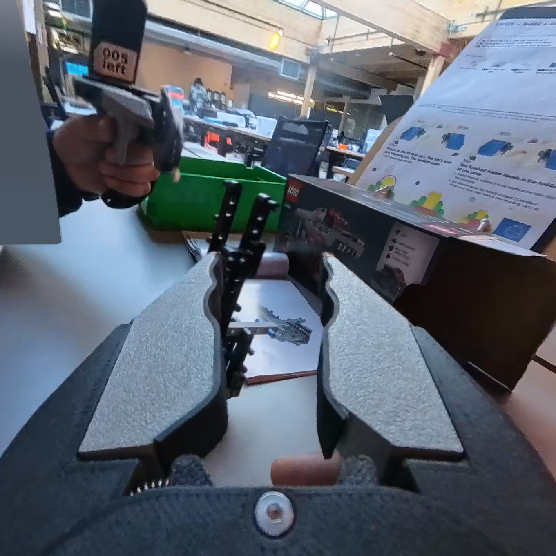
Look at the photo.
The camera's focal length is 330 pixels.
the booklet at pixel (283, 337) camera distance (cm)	35.6
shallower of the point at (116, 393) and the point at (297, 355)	point at (116, 393)
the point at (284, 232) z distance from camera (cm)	50.9
